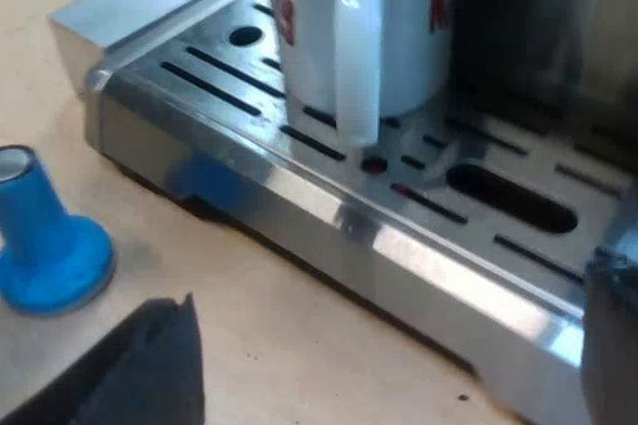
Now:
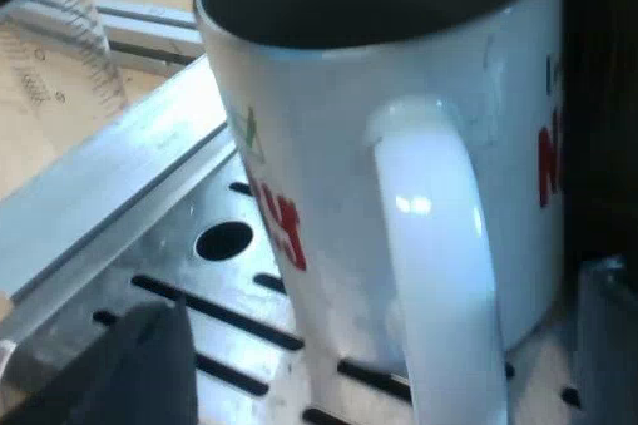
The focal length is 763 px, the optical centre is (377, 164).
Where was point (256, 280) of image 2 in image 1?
[262, 60]
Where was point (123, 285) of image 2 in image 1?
[180, 51]
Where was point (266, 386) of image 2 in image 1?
[260, 112]
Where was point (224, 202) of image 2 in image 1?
[248, 14]
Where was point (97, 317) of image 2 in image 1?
[163, 66]
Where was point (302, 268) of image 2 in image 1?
[292, 45]
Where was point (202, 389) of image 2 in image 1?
[225, 108]
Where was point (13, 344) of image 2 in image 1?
[108, 72]
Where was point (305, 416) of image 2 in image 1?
[281, 128]
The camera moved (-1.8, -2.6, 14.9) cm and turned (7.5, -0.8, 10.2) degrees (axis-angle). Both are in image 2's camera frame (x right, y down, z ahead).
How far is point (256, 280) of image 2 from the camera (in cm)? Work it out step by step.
Match in image 1: (262, 60)
Lens distortion: small
Corrected for the turn = (262, 60) rotated by (-7.5, 0.8, -10.2) degrees = (266, 181)
Disparity in y = 181 − 280 = -99 px
Pixels from centre = 181 − 164 = 17 px
Depth = (focal length × move down − pixels from centre × move ahead) / disparity = (763 × (-2.6) − 17 × 14.9) / (-99) = (-1983.8 − 253.3) / (-99) = -2237.1 / (-99) = 22.6 cm
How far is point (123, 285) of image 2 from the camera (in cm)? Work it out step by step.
Match in image 1: (180, 51)
Lens distortion: small
Corrected for the turn = (180, 51) rotated by (-7.5, 0.8, -10.2) degrees = (185, 187)
Disparity in y = 187 − 285 = -98 px
Pixels from centre = 187 − 164 = 23 px
Depth = (focal length × move down − pixels from centre × move ahead) / disparity = (763 × (-2.6) − 23 × 14.9) / (-98) = (-1983.8 − 342.7) / (-98) = -2326.5 / (-98) = 23.7 cm
